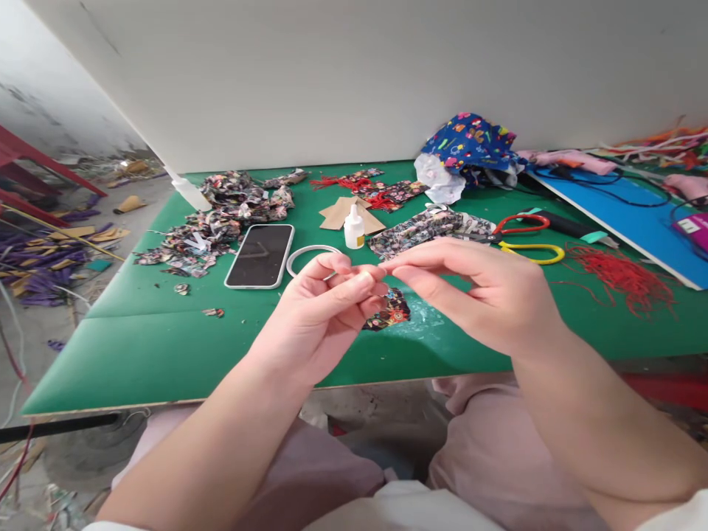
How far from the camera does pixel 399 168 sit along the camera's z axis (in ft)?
1.72

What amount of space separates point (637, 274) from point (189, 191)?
713 mm

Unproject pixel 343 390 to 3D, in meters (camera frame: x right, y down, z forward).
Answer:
(-0.037, 0.581, 0.806)

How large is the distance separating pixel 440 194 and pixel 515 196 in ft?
0.49

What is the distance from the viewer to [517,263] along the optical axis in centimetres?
10.7

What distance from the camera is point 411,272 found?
0.416 feet

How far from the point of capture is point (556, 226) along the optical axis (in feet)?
1.27

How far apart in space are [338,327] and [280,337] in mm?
45

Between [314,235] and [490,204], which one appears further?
[490,204]

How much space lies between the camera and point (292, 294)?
0.533 feet

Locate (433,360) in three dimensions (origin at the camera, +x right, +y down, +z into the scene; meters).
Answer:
(0.089, 0.141, 0.255)

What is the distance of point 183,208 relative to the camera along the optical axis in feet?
1.47

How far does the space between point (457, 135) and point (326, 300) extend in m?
0.47

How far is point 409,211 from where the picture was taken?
1.417ft

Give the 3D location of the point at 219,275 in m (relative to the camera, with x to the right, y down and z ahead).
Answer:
(-0.194, 0.019, 0.339)

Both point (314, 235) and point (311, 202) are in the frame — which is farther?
point (311, 202)

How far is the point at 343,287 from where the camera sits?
0.449 ft

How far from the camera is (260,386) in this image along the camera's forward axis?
13.9 centimetres

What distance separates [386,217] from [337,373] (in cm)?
32.8

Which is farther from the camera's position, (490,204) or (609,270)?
(490,204)

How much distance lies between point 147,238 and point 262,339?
40.7cm
